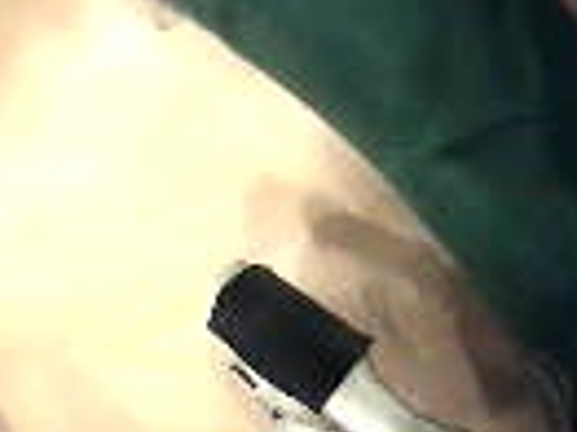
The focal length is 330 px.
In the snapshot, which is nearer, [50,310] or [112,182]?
[112,182]

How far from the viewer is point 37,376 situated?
0.177 m

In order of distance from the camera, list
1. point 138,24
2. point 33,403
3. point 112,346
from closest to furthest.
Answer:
point 138,24
point 112,346
point 33,403

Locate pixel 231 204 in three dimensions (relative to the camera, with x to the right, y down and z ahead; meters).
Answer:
(-0.016, -0.003, 0.095)

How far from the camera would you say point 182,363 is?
0.120 metres

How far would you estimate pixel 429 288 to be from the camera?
0.282ft

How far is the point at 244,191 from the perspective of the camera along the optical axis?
0.093m

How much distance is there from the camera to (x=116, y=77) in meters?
0.092

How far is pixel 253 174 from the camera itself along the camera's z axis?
0.297 ft

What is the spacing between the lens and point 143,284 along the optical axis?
0.114 metres

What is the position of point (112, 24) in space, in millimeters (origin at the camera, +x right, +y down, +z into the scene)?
(-48, -62, 86)

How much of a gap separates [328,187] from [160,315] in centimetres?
7.6

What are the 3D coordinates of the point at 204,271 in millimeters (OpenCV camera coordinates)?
(-25, 17, 104)

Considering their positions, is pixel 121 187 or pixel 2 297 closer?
pixel 121 187

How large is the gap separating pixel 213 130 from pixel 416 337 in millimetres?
77

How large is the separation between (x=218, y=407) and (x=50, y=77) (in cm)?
14.6

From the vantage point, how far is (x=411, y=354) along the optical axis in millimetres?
92

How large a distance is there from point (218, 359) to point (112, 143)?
8.5 cm

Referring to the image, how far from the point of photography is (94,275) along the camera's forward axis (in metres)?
0.121

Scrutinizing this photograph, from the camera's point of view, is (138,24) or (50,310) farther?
(50,310)

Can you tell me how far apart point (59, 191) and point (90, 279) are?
41 millimetres

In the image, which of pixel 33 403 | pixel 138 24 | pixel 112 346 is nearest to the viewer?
pixel 138 24

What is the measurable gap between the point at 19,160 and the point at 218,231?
0.337 feet
